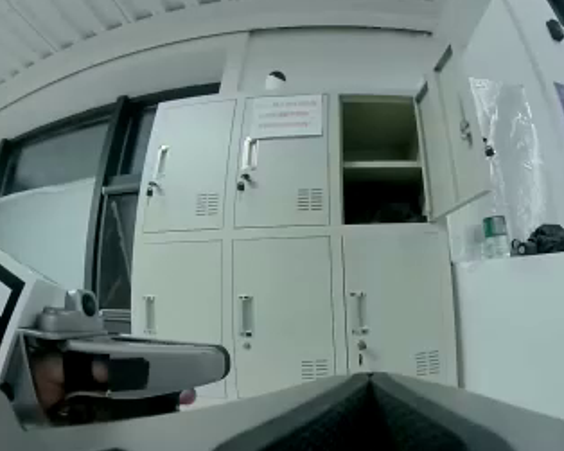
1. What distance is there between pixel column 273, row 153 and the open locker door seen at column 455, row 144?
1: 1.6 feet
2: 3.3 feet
1
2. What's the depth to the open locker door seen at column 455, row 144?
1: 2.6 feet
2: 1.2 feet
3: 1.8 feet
3
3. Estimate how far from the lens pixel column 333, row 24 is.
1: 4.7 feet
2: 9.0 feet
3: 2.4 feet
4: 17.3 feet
1
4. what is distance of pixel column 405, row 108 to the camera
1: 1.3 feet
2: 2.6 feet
2
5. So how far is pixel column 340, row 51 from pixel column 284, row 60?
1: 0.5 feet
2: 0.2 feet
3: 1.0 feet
3
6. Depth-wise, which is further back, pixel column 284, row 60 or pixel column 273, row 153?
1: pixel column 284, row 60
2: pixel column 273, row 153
1
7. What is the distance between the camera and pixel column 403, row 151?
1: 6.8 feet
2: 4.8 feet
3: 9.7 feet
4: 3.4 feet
4
